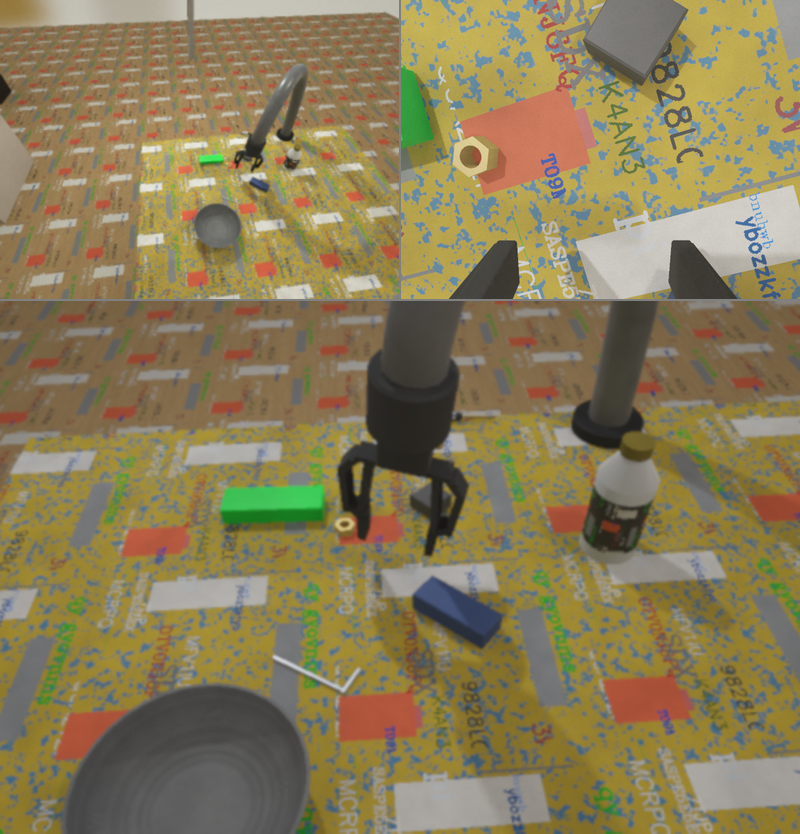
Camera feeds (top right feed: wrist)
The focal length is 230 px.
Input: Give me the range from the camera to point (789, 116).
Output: I'd estimate 0.115m.
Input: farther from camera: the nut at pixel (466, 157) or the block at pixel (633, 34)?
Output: Looks like the nut.
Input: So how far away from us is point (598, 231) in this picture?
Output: Point (598, 231) sits about 0.128m away.
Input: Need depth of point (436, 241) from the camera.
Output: Close to 0.137m.
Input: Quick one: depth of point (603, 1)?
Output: Around 0.119m.
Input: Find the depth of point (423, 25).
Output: 0.129m from the camera.
